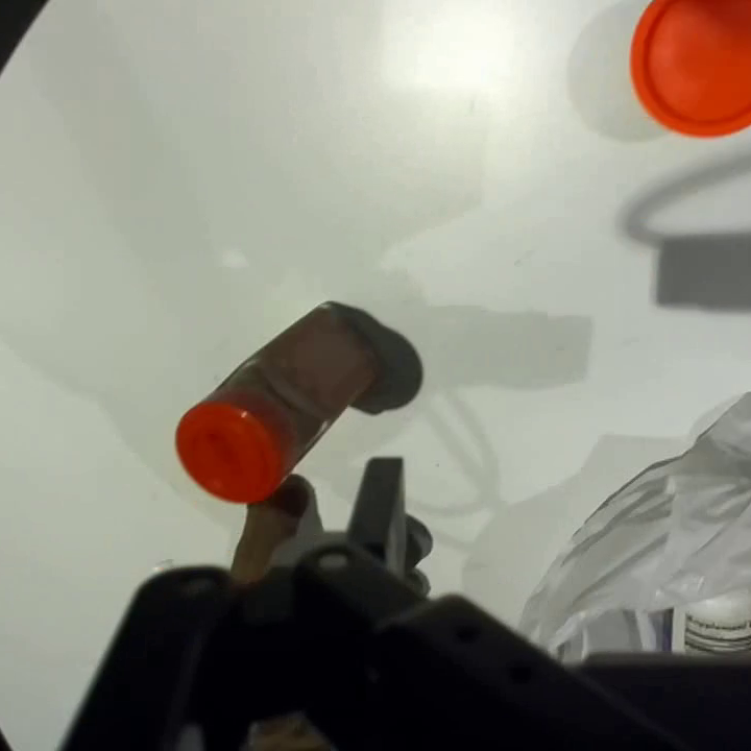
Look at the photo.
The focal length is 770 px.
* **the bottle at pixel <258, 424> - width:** 4.1 cm
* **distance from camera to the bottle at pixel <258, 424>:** 27.8 cm
